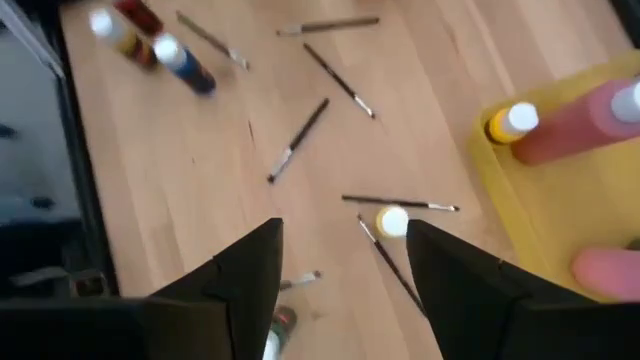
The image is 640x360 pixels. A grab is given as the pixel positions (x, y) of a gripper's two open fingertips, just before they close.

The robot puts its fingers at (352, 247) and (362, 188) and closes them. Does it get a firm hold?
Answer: No

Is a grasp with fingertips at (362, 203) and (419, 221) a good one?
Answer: Yes

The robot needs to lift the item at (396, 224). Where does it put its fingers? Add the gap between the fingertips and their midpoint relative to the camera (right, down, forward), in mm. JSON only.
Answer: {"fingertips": [[388, 198], [388, 245]], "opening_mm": 48, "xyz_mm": [71, 45, 330]}

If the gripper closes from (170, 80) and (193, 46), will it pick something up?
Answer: Yes

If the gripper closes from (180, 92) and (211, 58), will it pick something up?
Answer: No

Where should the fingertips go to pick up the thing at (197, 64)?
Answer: [[166, 78], [196, 45]]

